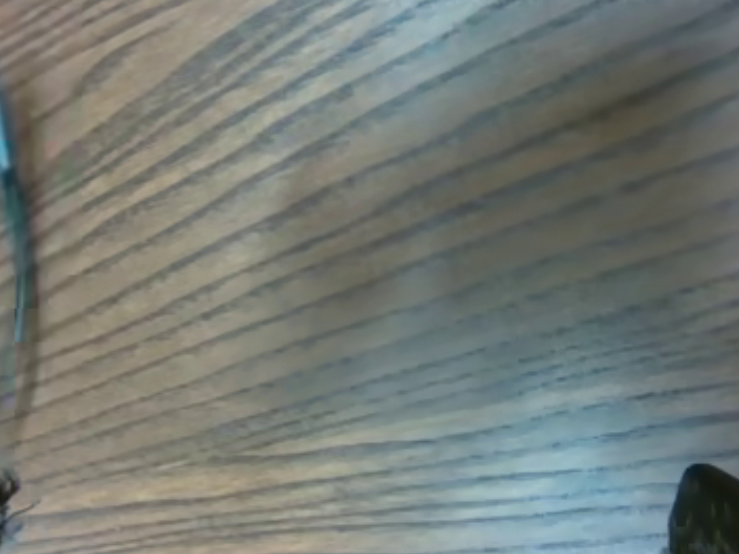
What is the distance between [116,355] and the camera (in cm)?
20.7

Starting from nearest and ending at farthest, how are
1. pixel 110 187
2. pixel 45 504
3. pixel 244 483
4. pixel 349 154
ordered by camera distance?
pixel 349 154
pixel 110 187
pixel 244 483
pixel 45 504

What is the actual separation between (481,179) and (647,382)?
0.064 metres

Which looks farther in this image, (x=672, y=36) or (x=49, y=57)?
(x=49, y=57)

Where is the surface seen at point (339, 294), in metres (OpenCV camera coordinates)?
(-0.008, 0.005, 0.182)

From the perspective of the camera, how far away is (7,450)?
233 mm

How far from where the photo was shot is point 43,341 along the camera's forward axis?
213 mm

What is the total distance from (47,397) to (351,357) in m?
0.107

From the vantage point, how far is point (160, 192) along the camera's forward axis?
7.30 inches

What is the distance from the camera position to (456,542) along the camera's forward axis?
0.198 m

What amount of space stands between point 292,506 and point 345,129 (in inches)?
4.54

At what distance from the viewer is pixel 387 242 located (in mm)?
174

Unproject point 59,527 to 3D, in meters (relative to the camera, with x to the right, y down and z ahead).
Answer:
(-0.109, 0.088, 0.238)

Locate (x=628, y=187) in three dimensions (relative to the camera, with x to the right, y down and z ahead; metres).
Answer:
(0.059, -0.020, 0.155)

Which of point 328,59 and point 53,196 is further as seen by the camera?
point 53,196

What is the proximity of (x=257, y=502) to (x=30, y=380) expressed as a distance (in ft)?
0.277

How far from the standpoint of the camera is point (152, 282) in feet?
0.641

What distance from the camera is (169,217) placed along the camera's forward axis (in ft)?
0.614

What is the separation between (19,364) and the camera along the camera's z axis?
0.219 m

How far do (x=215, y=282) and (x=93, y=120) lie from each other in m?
0.056

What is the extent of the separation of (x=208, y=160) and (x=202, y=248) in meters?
0.025

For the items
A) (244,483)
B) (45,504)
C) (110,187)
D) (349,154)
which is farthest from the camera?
(45,504)
